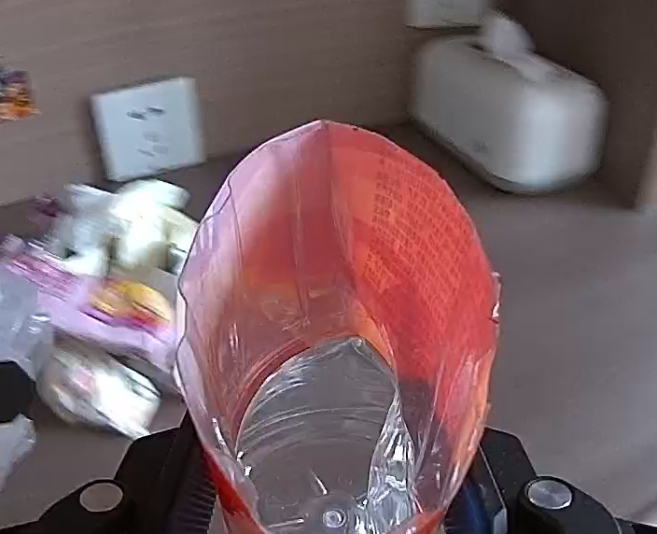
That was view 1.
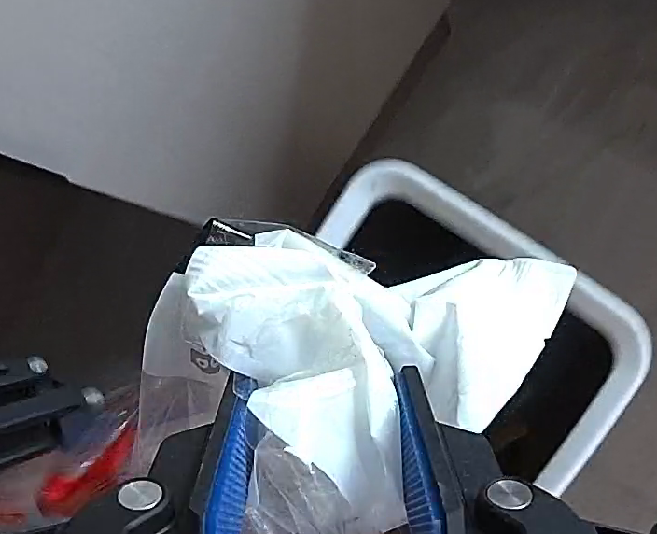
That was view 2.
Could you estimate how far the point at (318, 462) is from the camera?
I'd say 9.9 centimetres.
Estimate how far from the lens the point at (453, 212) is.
32.1 centimetres, roughly.
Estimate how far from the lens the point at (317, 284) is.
Its depth is about 11.2 centimetres.
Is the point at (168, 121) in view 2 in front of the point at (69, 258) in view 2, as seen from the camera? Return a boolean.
True
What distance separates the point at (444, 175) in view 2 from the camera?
The camera is 62.1 centimetres from the point at (444, 175) in view 2.
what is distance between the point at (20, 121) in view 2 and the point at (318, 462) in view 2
It comes to 23.9 centimetres.
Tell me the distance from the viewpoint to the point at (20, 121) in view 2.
25.0 centimetres or so.
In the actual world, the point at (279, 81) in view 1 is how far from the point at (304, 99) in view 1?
~3.2 centimetres
